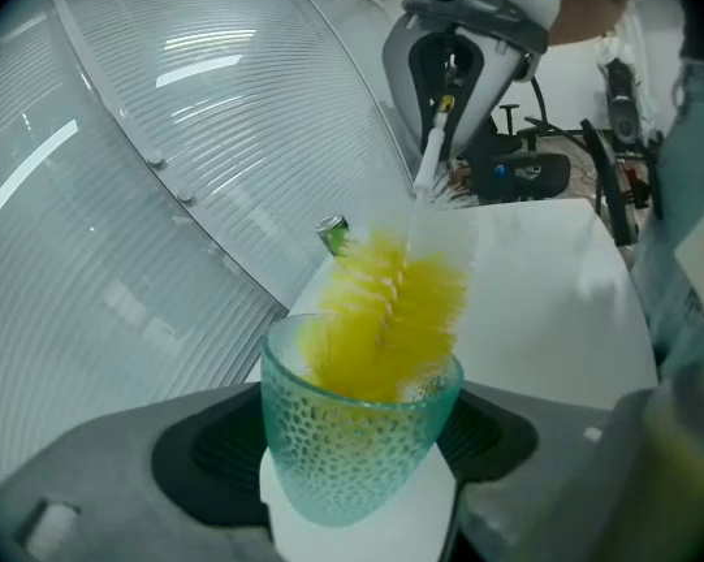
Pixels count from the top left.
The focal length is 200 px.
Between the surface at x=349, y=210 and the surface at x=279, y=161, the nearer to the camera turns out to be the surface at x=279, y=161.
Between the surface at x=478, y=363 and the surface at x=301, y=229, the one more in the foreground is the surface at x=478, y=363.
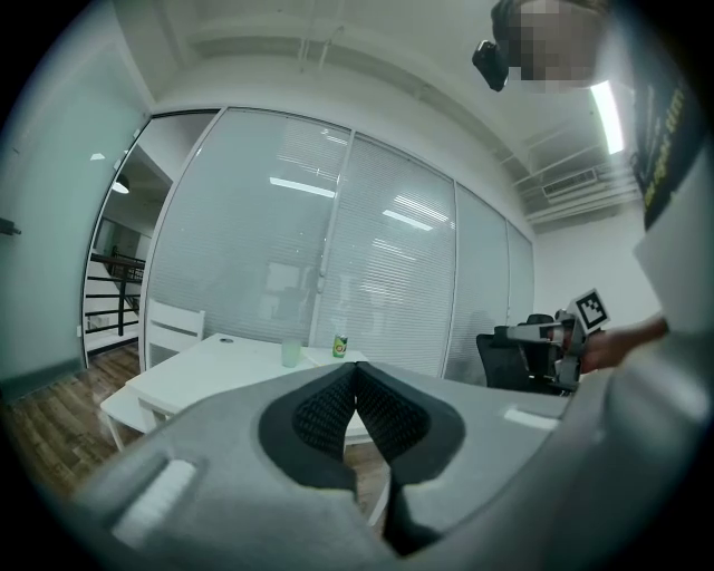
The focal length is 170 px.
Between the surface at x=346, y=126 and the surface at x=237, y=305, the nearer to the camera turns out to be the surface at x=237, y=305.
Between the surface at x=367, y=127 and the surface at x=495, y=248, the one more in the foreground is the surface at x=367, y=127.
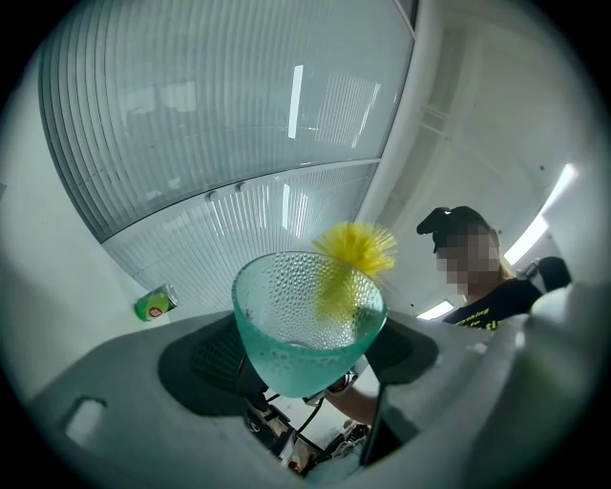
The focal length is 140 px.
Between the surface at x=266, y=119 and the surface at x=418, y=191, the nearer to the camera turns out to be the surface at x=266, y=119.
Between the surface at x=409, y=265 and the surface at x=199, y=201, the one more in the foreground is the surface at x=199, y=201.
